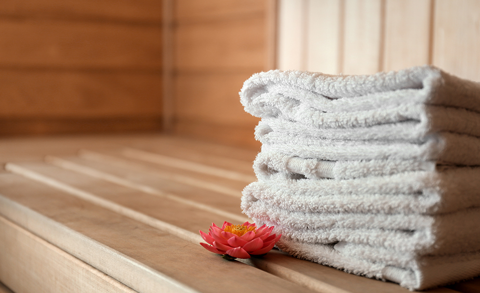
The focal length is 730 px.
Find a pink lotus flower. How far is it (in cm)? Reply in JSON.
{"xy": [239, 240], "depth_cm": 80.7}
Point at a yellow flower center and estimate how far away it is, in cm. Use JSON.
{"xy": [238, 229], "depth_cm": 82.9}
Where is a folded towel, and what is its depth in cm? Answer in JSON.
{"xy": [332, 168], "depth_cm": 78.8}
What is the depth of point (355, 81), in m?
0.763
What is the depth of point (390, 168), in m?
0.744
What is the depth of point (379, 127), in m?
0.751
